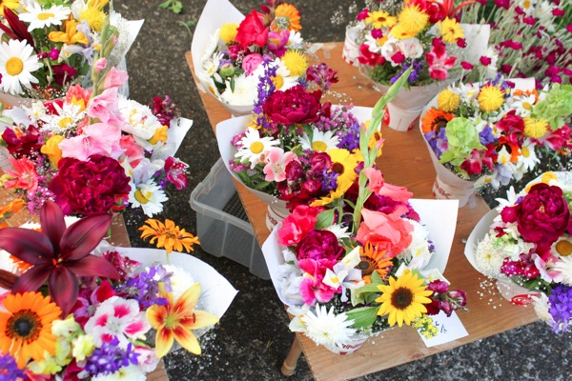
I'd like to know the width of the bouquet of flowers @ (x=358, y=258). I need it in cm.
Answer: Approx. 27.3 cm.
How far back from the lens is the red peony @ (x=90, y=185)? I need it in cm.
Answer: Approx. 116.5 cm.
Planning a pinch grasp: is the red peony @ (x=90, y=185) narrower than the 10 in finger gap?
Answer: Yep.
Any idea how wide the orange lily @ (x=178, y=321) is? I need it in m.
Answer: Approx. 0.112 m.
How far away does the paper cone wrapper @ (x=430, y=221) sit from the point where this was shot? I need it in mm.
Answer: Approx. 1349 mm.
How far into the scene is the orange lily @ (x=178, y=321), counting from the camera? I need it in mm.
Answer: Approx. 1110 mm.
